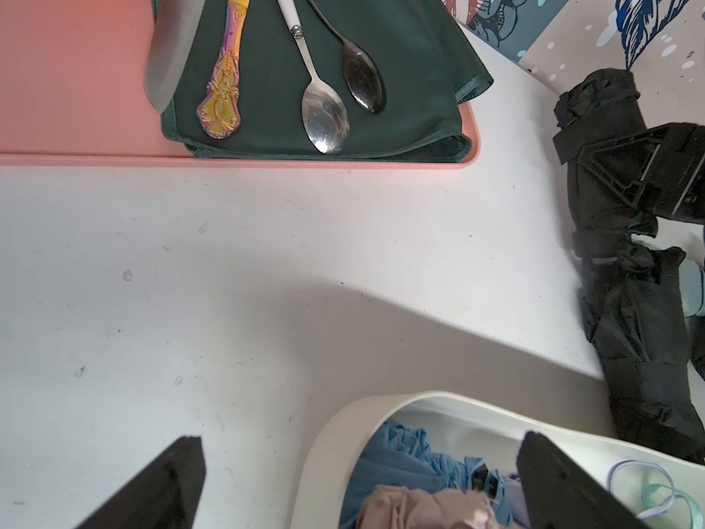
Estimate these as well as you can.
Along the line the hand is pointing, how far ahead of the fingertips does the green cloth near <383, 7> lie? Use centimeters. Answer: 30.0cm
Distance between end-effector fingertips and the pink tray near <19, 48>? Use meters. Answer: 0.263m
